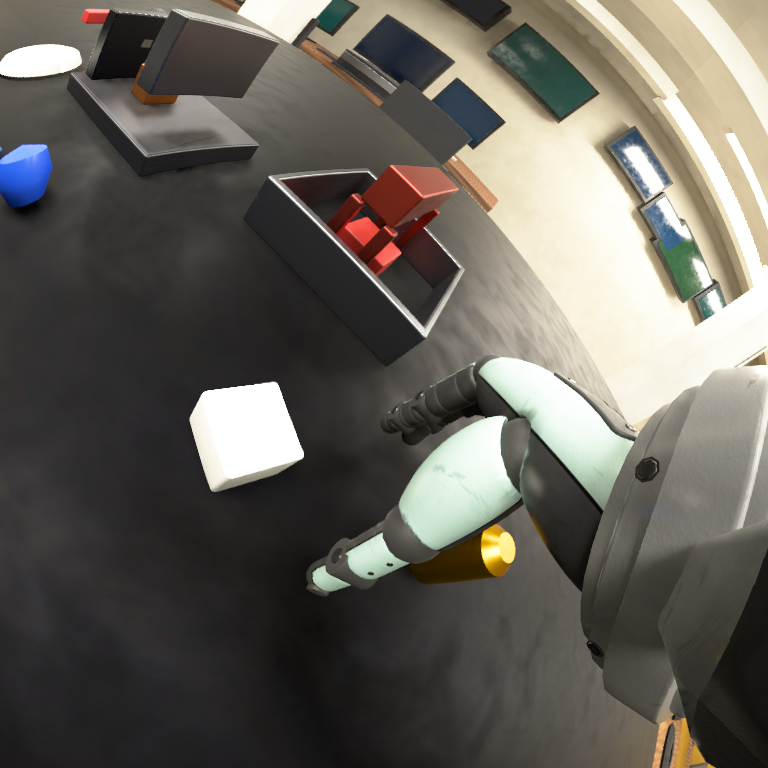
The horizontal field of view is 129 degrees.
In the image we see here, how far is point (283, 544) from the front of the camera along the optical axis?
13.3 cm

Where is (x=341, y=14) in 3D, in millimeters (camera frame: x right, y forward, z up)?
(-381, 1747, 3314)

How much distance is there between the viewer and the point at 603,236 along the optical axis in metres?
3.56

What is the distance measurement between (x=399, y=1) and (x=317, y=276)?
18.197 ft

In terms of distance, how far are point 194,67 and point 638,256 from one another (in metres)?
5.10

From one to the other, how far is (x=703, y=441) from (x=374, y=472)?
0.555 feet

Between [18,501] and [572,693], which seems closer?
[18,501]

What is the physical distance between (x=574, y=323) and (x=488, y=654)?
201.43 inches

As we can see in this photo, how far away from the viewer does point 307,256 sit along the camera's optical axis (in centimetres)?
20.7

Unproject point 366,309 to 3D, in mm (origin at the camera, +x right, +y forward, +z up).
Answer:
(-11, 214, 48)

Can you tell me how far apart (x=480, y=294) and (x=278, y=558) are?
425mm

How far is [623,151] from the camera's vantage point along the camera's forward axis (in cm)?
266.1

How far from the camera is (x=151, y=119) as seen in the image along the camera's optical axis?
15.9 cm

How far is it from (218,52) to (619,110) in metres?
4.96

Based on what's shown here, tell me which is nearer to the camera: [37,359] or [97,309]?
[37,359]

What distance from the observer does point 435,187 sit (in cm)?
21.8

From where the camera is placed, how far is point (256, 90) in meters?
0.34

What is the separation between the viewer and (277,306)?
0.19m

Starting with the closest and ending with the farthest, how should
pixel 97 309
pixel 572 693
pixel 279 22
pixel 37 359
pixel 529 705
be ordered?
pixel 37 359, pixel 97 309, pixel 529 705, pixel 572 693, pixel 279 22

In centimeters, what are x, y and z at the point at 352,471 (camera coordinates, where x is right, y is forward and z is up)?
(-1.7, 17.7, -4.6)

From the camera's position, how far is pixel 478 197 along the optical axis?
2.00m

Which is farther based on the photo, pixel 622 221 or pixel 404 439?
pixel 622 221

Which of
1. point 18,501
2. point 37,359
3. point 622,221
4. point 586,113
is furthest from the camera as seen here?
point 622,221
